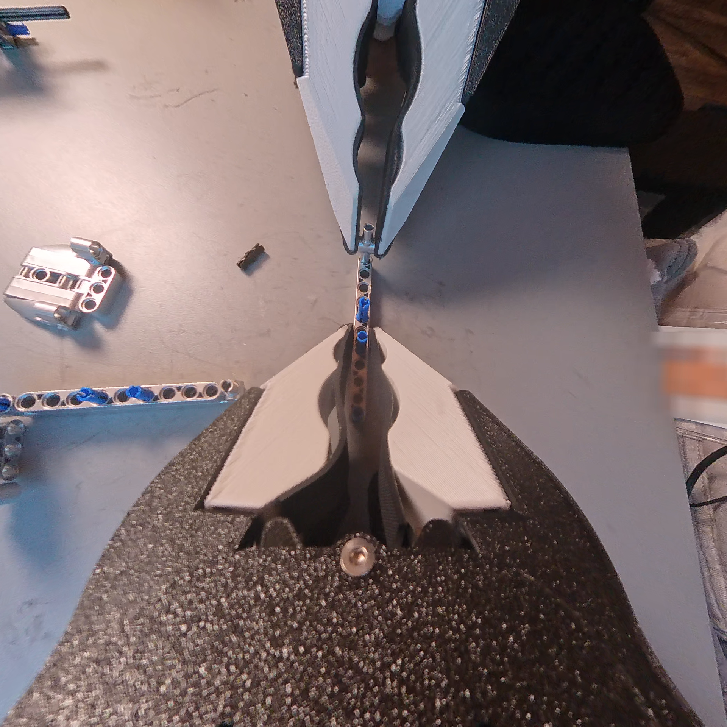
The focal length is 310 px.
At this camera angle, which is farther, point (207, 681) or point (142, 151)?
point (142, 151)

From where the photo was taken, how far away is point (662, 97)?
0.21 meters

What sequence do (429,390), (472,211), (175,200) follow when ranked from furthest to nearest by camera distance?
1. (472,211)
2. (175,200)
3. (429,390)

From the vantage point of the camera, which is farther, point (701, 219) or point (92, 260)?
point (701, 219)

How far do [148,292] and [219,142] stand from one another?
0.323 feet

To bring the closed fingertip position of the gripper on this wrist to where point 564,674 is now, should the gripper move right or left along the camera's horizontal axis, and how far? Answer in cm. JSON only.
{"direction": "right", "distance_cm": 2.7}

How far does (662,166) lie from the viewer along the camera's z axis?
0.27 meters

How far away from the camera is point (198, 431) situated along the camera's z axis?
0.13 m

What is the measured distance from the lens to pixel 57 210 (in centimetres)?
15.0

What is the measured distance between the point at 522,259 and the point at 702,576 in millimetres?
187

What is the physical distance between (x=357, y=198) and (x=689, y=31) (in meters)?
2.72

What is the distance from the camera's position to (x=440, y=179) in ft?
0.62

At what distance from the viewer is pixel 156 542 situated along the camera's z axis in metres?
0.06

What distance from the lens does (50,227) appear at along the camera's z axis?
0.15 meters

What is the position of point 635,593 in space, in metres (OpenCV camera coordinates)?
(0.124, 0.105, 0.139)

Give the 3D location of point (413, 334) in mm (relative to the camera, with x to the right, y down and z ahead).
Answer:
(26, -15, 159)

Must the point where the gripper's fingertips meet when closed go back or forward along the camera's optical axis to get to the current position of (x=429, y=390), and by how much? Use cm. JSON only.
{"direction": "back", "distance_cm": 5.6}

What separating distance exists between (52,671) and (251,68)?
274mm

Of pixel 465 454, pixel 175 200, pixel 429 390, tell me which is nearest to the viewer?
pixel 465 454

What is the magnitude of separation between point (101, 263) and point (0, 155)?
8.6 cm

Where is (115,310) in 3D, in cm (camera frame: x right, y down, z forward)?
(-11.5, -2.5, 14.2)

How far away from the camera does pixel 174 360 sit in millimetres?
140

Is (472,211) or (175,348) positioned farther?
(472,211)

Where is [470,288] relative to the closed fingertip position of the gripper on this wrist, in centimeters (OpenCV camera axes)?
(6.0, -2.8, 1.8)

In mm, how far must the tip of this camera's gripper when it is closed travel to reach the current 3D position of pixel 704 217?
439

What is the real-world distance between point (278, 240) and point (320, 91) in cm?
6.7

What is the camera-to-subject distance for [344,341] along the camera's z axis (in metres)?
0.13
